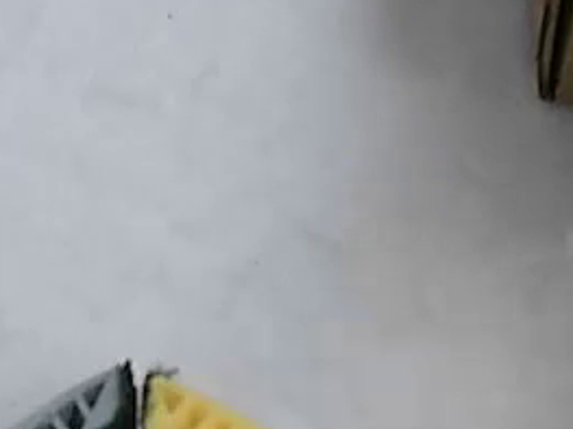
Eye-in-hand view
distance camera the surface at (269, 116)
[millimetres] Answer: 225mm
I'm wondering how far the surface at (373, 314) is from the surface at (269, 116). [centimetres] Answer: 5.5cm
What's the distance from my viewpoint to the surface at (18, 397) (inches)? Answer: 7.6in
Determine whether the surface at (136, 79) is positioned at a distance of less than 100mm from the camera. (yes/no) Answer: no
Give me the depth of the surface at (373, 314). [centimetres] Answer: 19.7cm
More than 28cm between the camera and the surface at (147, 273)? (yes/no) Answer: no
